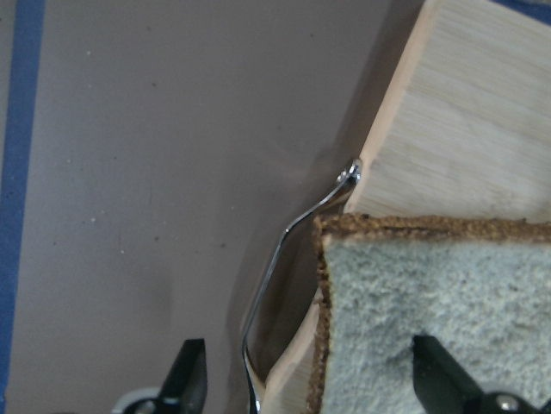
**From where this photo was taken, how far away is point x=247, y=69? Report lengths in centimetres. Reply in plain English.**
Looking through the camera, point x=247, y=69 is about 14.2cm away.

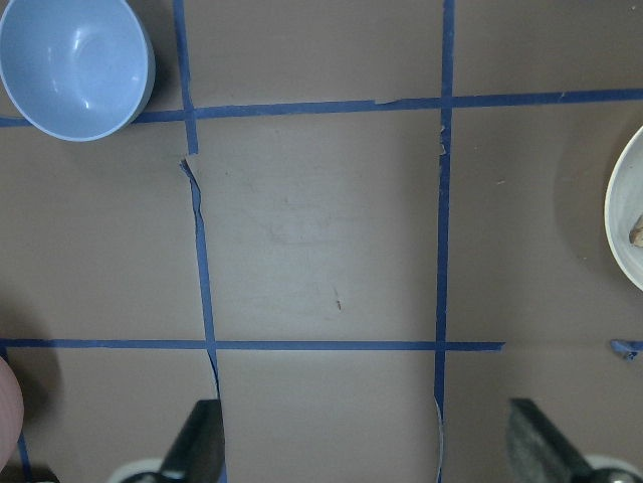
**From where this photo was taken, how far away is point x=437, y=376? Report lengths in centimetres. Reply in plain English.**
Looking through the camera, point x=437, y=376 is about 48.3cm away.

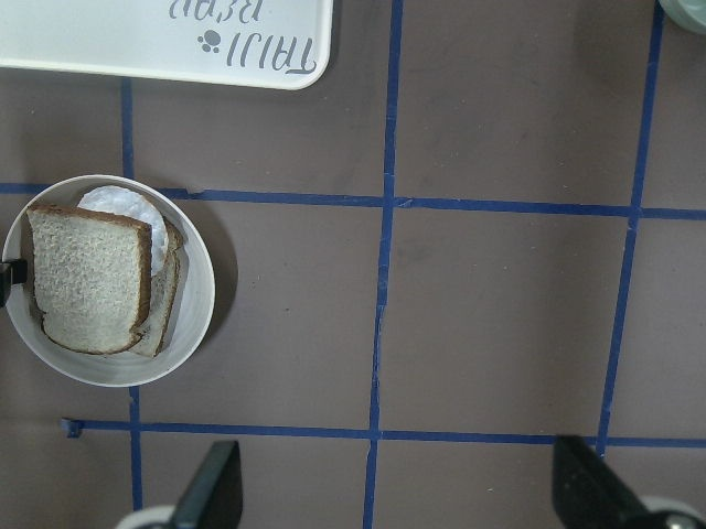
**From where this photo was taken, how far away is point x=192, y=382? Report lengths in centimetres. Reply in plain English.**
Looking through the camera, point x=192, y=382 is about 51.7cm away.

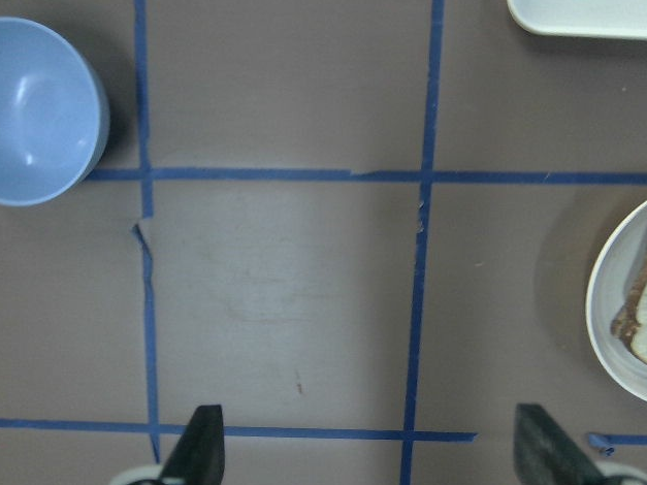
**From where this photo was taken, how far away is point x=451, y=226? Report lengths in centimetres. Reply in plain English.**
Looking through the camera, point x=451, y=226 is about 38.7cm away.

